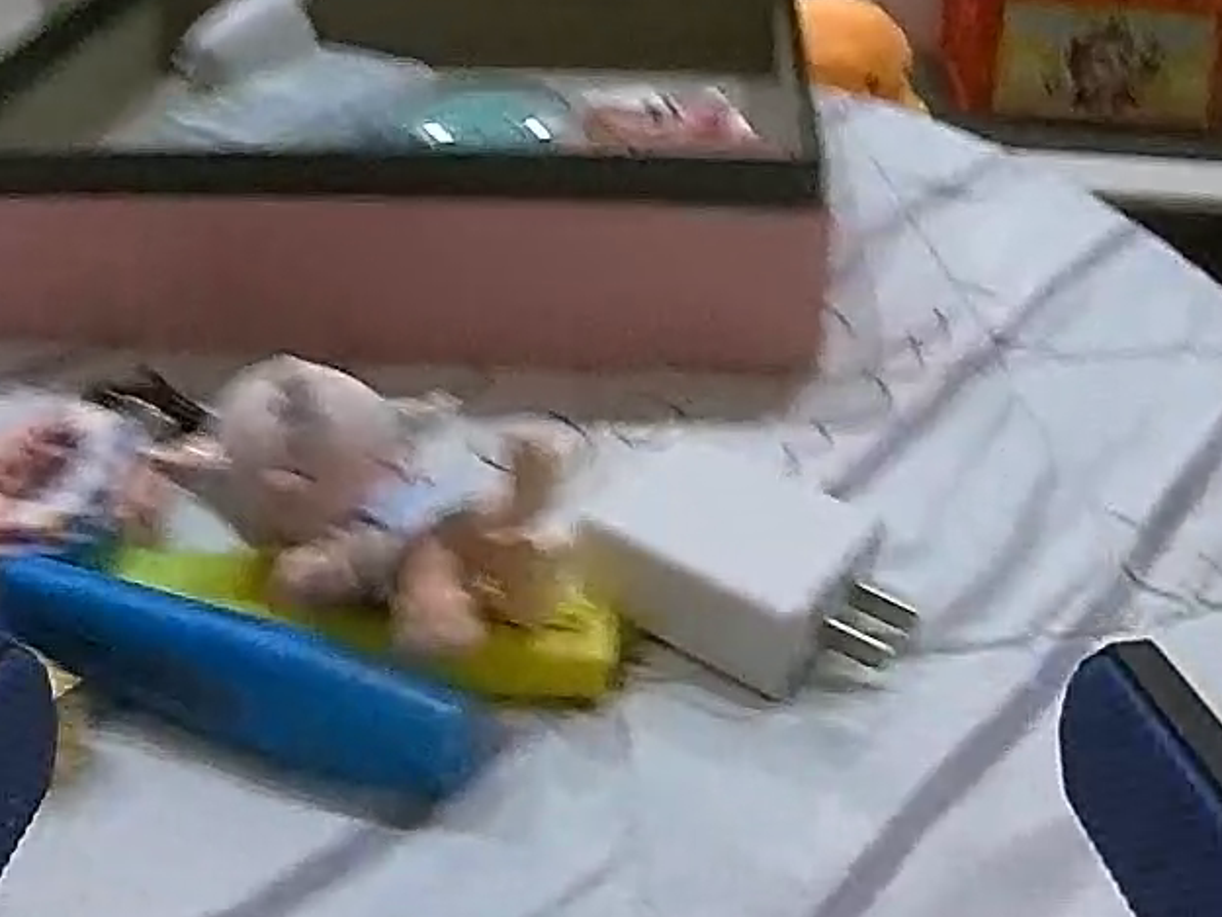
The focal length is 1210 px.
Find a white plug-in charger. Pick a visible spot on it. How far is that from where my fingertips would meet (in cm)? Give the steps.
Where the fingertips would meet: pixel (560, 642), depth ≈ 12.9 cm
White plug-in charger: pixel (741, 556), depth ≈ 21.4 cm
Ahead = object depth - fingertip depth = 21.4 - 12.9 = 8.5 cm
Right of the fingertips ≈ 3.4 cm
Down from the fingertips ≈ 0.8 cm
Straight-line distance = √(ahead² + right² + down²) = √(8.5² + 3.4² + 0.8²) = 9.2 cm
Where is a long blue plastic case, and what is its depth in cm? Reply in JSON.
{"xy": [243, 683], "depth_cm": 20.2}
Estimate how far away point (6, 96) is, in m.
0.398
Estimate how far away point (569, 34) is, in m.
0.497
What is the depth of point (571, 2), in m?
0.494
